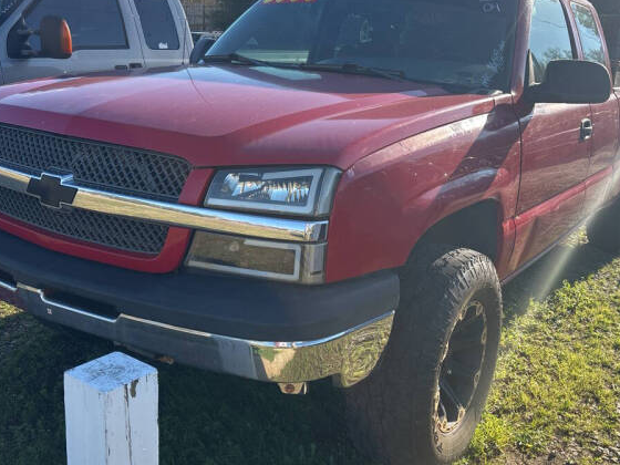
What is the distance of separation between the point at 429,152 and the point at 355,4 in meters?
1.54

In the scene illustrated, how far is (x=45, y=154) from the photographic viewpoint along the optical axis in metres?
2.53

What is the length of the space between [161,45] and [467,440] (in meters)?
4.53

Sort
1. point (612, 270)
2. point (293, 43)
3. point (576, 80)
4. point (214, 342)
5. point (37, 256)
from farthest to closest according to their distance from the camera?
1. point (612, 270)
2. point (293, 43)
3. point (576, 80)
4. point (37, 256)
5. point (214, 342)

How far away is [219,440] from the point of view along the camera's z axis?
300 cm

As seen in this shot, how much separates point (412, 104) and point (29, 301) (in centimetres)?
154

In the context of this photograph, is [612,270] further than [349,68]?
Yes

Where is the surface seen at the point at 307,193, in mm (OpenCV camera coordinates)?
(-8, -118, 2123)

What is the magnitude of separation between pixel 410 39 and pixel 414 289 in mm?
1466

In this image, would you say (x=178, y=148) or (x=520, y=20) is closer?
(x=178, y=148)

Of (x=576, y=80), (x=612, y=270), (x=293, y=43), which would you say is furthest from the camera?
(x=612, y=270)

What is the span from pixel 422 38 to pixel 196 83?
1.17 m

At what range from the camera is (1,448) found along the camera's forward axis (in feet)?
9.37

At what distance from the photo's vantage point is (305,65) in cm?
347

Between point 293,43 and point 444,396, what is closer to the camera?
point 444,396

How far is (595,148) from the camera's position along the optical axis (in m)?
4.36

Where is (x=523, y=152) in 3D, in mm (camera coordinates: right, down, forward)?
(977, -368, 3207)

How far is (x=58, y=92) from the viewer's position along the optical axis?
9.11ft

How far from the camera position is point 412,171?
236 cm

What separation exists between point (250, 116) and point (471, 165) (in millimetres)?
908

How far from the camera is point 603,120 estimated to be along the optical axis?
4.49 m

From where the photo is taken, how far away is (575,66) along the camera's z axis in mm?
3109

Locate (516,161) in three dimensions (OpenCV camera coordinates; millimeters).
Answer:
(927, -321, 3143)
